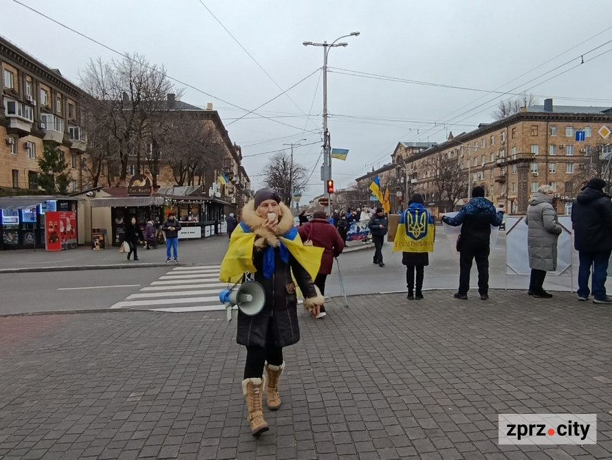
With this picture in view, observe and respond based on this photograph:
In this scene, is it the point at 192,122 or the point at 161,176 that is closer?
the point at 192,122

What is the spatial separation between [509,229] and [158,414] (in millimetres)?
7637

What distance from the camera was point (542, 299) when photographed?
7.40m

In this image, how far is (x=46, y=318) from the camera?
754 centimetres

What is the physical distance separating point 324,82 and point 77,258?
1682cm

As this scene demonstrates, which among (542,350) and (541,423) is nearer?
(541,423)

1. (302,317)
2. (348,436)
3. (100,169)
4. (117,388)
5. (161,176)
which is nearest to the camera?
(348,436)

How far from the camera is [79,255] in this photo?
1966 centimetres

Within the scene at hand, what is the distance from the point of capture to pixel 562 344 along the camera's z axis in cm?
501

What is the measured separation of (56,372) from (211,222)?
32.3 meters

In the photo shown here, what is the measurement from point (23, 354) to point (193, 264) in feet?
35.3

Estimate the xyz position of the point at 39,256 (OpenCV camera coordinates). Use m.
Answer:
(-12.22, 1.21, 19.83)

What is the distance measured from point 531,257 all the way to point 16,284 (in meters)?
13.2

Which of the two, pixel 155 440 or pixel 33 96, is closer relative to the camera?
pixel 155 440

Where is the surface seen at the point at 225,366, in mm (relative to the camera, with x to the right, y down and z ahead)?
(-885, 1495, 4734)

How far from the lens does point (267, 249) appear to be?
3.32m

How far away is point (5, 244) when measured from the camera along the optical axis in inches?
915

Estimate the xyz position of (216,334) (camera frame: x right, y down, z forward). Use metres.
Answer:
(-1.27, 1.48, 6.14)

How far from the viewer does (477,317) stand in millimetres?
6367

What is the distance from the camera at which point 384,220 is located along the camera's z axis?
13789mm

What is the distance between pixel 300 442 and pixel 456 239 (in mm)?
5862

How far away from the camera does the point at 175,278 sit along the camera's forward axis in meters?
12.8

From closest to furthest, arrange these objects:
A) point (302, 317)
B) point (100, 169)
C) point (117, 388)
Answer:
1. point (117, 388)
2. point (302, 317)
3. point (100, 169)
